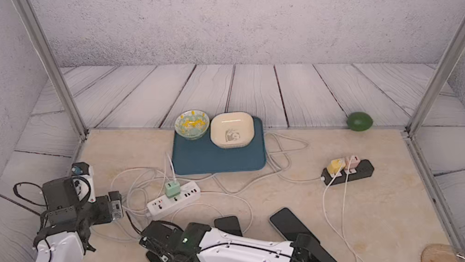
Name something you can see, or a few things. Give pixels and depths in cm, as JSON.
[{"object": "green round fruit", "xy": [358, 121], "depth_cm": 120.3}, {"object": "dark blue mat", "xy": [199, 155], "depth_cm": 114.3}, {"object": "yellow charger plug", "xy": [335, 166], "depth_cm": 103.4}, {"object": "cream square dish", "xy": [232, 129], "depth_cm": 119.4}, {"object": "black power strip", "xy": [363, 169], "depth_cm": 108.7}, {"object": "small patterned bowl", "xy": [191, 124], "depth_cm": 121.2}]
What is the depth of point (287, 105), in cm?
119.4
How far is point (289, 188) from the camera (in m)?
1.08
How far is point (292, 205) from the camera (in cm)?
104.0
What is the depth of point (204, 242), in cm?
65.5
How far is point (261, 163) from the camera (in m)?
1.11
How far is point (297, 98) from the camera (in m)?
1.18
